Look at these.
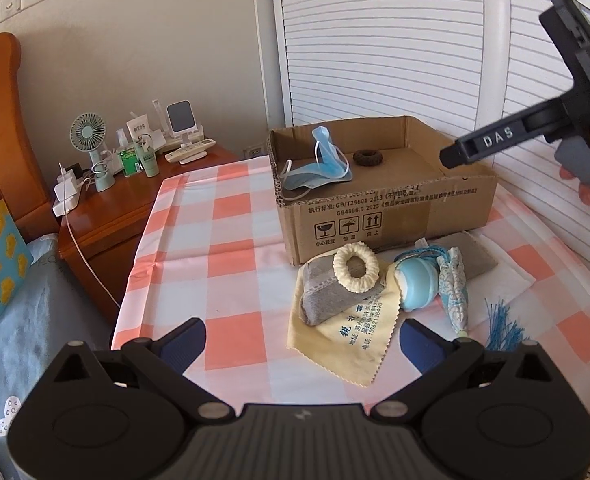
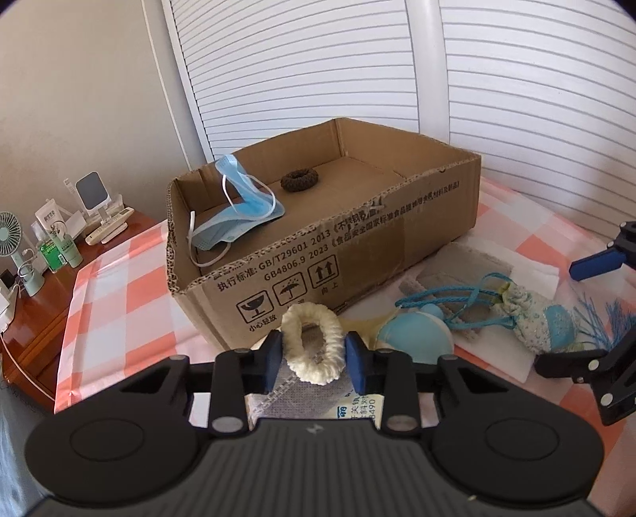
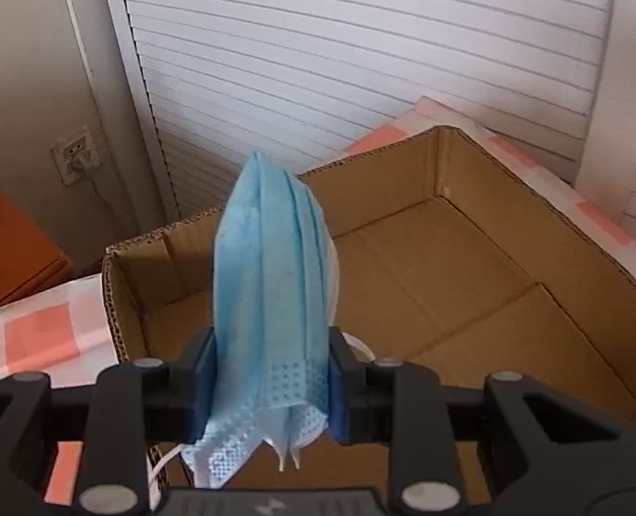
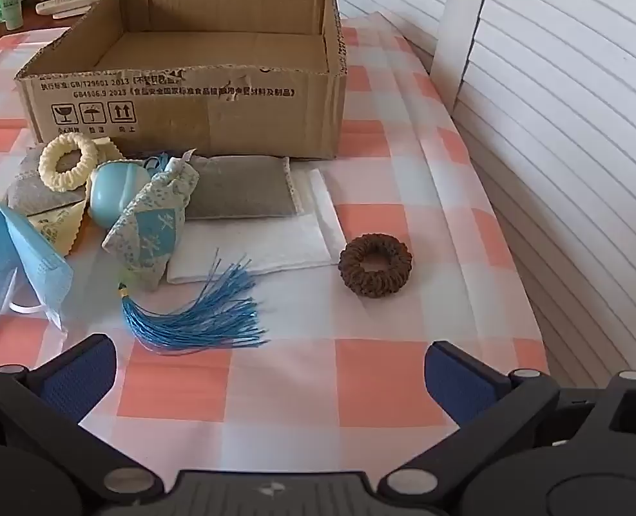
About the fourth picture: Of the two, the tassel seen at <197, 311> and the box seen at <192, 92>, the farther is the box.
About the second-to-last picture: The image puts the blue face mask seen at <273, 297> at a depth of 134 millimeters.
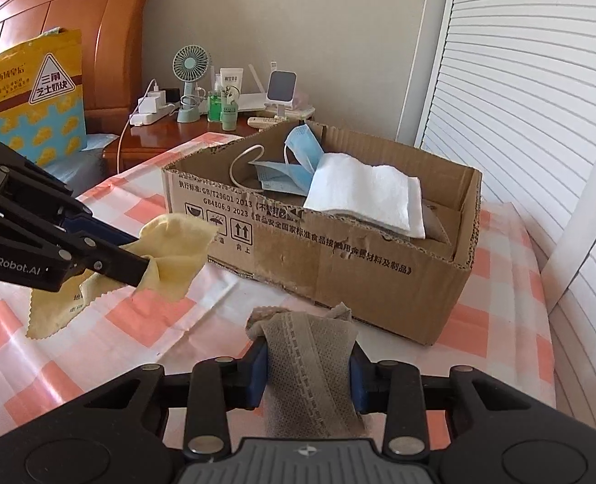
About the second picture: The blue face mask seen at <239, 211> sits 287 millimeters from the camera.
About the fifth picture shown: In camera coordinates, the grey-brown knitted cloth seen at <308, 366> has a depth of 125 millimeters.
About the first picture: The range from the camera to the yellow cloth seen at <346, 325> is 255 millimeters.
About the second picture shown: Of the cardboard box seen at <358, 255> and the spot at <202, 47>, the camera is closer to the cardboard box seen at <358, 255>.
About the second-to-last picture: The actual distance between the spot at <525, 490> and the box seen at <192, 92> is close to 325 millimeters.
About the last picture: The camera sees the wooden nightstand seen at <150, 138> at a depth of 737 millimeters.
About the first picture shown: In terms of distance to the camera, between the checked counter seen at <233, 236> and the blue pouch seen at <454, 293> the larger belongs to the checked counter.
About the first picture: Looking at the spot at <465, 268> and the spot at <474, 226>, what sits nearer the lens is the spot at <465, 268>.
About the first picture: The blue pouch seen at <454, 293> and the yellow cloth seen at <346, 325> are 97 millimeters apart.
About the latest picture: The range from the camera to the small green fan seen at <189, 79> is 798 millimeters.
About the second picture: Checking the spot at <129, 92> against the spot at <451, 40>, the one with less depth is the spot at <451, 40>.
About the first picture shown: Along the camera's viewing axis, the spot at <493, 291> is 254 millimeters out.
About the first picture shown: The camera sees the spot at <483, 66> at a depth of 386 millimeters.
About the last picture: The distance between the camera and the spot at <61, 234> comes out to 131 millimeters.
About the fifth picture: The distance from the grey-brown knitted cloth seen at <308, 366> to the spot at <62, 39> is 852 millimeters.
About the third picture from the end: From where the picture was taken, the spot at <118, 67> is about 886 millimeters away.
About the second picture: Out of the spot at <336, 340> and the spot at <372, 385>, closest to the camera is the spot at <372, 385>.
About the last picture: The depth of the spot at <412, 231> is 284 millimeters.
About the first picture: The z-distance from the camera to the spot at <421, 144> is 462 millimeters.
